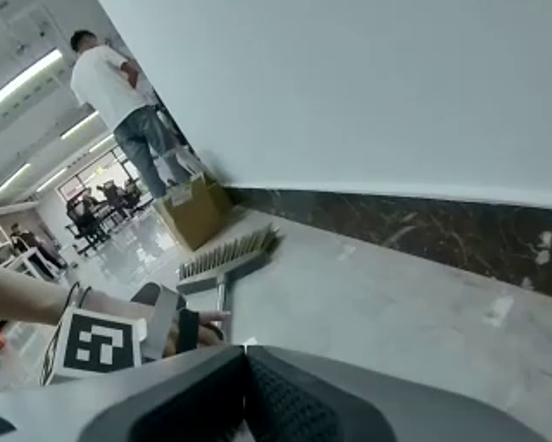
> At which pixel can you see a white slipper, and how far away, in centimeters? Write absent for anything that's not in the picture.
absent
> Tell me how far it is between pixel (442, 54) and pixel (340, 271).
33.7cm.
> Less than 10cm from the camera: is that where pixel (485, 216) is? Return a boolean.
False
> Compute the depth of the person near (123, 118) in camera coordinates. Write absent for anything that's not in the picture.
163.1cm.
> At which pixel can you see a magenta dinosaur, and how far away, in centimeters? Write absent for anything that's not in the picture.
absent
